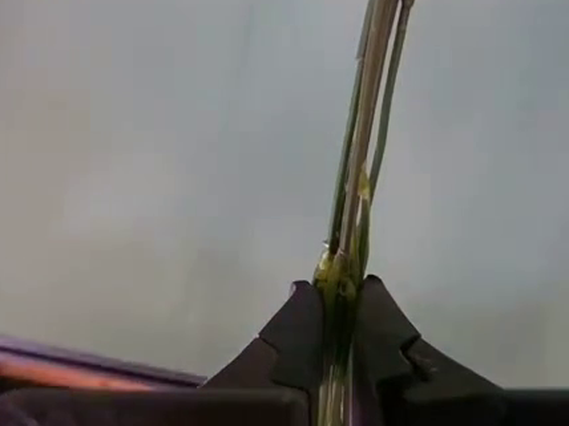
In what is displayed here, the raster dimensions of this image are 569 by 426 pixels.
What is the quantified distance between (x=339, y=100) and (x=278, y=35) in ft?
0.134

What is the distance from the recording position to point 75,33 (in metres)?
0.194

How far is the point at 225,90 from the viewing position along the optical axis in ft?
0.671

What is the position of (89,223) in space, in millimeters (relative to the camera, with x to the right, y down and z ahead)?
(-105, 6, 231)

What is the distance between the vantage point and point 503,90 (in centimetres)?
20.6

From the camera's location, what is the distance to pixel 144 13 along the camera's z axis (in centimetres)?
19.1

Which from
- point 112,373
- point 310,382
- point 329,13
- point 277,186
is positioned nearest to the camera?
point 310,382

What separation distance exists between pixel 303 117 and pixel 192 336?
0.146 meters

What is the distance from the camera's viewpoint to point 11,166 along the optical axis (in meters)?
0.218

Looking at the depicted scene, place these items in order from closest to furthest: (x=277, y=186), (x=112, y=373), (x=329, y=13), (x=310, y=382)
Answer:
(x=310, y=382)
(x=329, y=13)
(x=277, y=186)
(x=112, y=373)

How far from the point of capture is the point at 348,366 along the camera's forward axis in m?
0.083

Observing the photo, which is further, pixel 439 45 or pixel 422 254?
pixel 422 254

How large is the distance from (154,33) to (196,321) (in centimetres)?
15.8

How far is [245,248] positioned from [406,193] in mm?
91

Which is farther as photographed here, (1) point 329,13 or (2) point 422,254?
(2) point 422,254

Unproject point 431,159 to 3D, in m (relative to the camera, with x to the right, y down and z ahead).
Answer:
(0.075, -0.027, 0.220)

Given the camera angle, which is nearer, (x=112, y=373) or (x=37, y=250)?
(x=37, y=250)

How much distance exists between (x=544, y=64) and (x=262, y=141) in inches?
5.41

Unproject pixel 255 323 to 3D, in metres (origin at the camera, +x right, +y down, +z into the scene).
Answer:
(-0.017, 0.066, 0.256)

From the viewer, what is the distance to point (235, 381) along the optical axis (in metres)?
0.058

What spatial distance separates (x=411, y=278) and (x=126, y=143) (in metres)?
0.171

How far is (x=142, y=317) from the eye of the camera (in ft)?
0.835

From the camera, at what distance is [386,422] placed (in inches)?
2.37
